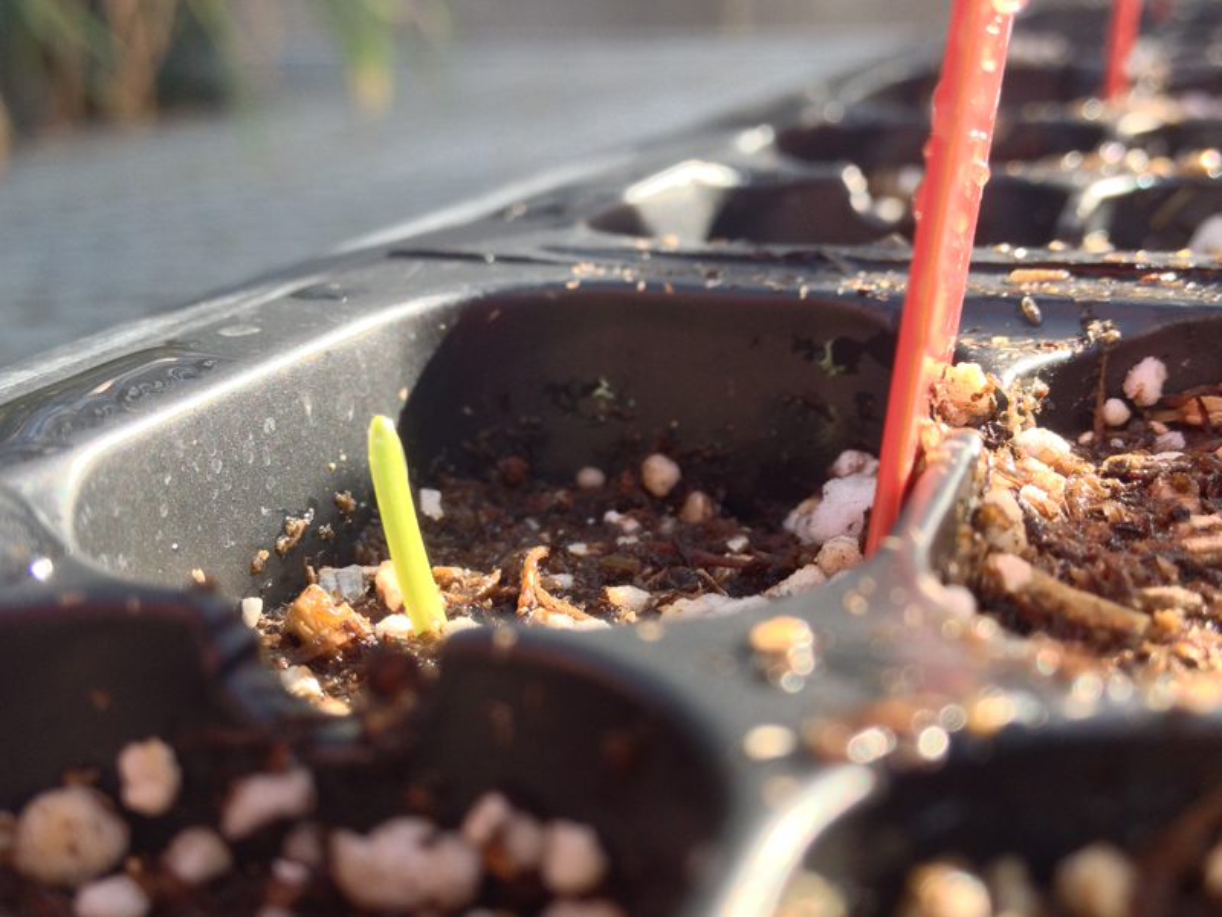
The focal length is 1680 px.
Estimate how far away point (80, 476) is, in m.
0.09
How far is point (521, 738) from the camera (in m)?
0.08
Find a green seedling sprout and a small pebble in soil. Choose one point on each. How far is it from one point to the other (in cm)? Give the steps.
Green seedling sprout: pixel (402, 528), depth ≈ 9.6 cm
Small pebble in soil: pixel (69, 836), depth ≈ 8.3 cm
Difference across the image ≈ 2.1 cm
Depth difference = 9.6 − 8.3 = 1.3 cm
Distance = √(difference across the image² + depth difference²) = √(2.1² + 1.3²) = 2.5 cm
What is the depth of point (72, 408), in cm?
9.8
